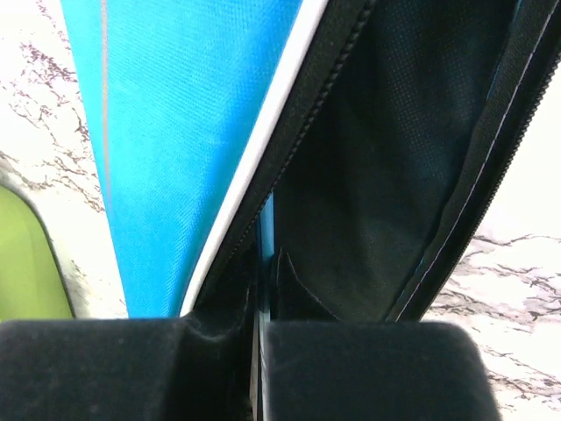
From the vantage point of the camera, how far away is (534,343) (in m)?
0.17

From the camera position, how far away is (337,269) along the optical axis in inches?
8.13

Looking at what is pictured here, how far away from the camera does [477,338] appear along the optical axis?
18.9cm

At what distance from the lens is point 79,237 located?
33.5cm

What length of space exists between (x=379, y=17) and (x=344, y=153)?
6.1cm

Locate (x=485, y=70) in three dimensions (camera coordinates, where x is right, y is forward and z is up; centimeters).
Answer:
(8.2, 13.7, 5.7)

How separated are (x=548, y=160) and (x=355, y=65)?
91 mm

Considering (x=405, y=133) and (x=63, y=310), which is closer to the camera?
(x=405, y=133)

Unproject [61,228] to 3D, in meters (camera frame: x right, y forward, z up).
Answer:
(-0.223, 0.344, -0.016)

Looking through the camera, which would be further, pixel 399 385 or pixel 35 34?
pixel 35 34

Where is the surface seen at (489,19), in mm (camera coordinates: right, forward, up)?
(79, 130, 73)

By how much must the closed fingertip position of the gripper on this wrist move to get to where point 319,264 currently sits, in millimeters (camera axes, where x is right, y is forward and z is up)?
(28, 61, -12)

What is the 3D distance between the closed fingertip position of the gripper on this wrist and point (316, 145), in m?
0.07

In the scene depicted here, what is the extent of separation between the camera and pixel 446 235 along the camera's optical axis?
0.17 m

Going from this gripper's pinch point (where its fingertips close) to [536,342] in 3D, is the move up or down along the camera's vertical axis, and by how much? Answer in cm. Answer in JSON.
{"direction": "down", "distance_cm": 4.7}

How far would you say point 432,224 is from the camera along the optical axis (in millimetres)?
170

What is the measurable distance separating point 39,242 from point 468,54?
0.40 metres

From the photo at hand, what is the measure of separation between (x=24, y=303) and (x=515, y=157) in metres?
0.42

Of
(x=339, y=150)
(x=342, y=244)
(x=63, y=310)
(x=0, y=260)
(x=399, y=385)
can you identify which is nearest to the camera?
(x=399, y=385)

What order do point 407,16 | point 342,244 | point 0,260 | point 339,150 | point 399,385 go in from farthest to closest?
point 0,260 > point 342,244 > point 339,150 > point 407,16 > point 399,385

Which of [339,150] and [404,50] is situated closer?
[404,50]

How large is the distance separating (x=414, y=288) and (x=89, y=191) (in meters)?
0.27

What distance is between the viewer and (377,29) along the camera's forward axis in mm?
142

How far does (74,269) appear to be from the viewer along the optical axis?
366mm

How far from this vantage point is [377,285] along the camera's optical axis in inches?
7.82

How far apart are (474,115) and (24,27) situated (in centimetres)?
30.8

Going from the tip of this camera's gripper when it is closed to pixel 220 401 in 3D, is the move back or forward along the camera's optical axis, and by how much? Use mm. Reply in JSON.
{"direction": "back", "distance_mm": 94}
